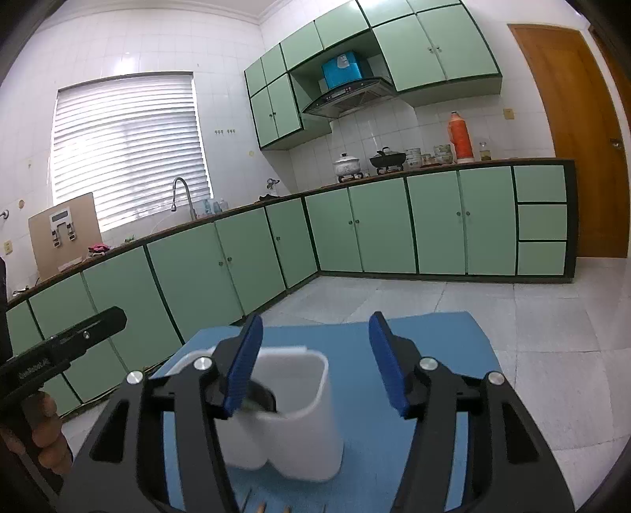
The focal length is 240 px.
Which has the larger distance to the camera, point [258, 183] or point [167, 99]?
point [258, 183]
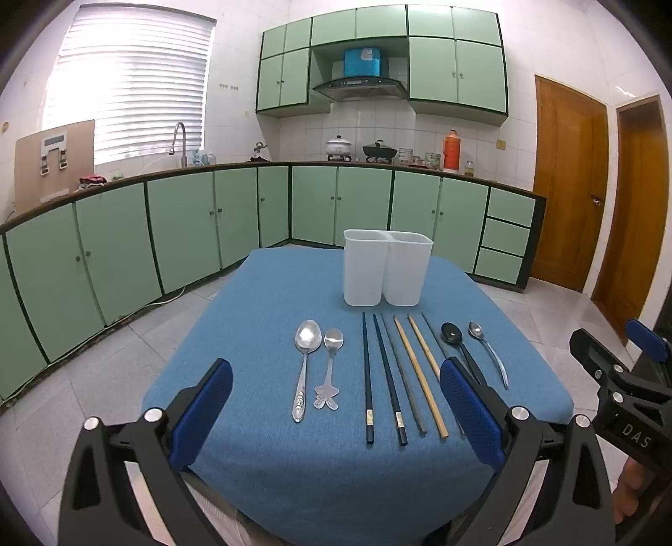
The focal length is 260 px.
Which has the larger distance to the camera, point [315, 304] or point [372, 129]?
point [372, 129]
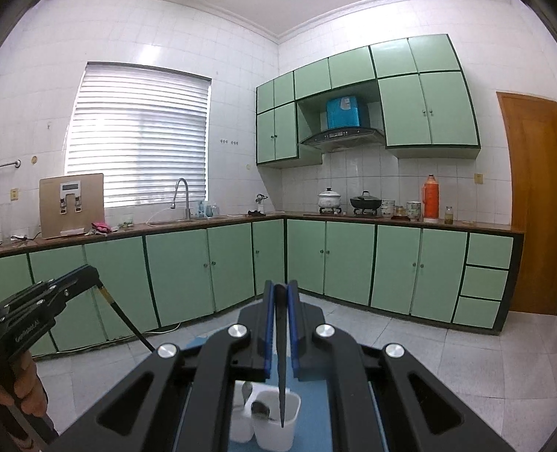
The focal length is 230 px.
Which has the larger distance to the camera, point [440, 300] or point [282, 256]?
point [282, 256]
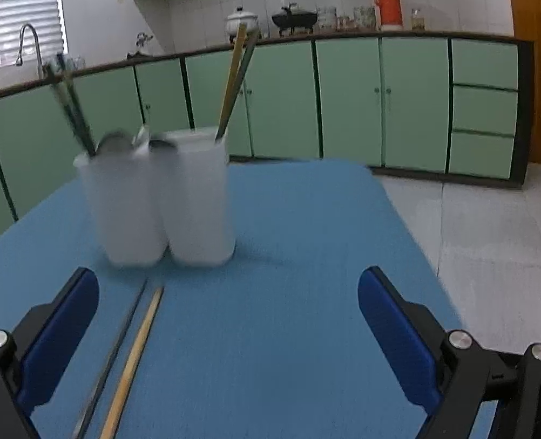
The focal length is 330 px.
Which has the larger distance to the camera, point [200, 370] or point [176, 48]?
point [176, 48]
